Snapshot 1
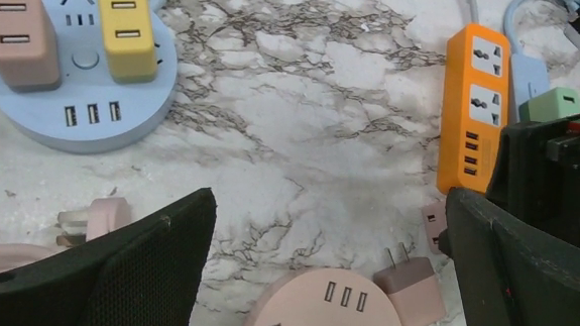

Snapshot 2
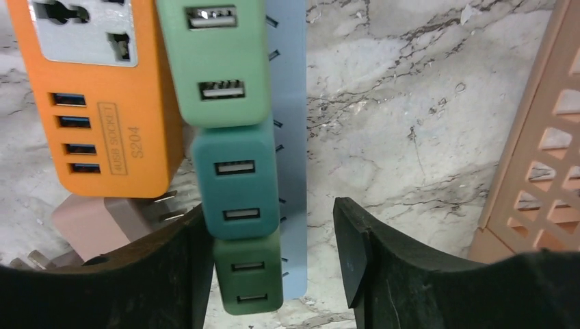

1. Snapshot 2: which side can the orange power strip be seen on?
left
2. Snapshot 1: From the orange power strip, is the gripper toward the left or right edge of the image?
left
